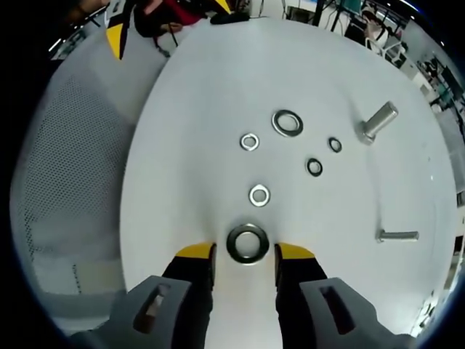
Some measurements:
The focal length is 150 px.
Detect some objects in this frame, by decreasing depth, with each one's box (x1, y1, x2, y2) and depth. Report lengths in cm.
1. metal washer: [272, 110, 303, 137]; 15.3 cm
2. metal washer: [248, 184, 270, 207]; 13.3 cm
3. black rubber ring: [227, 224, 270, 265]; 12.0 cm

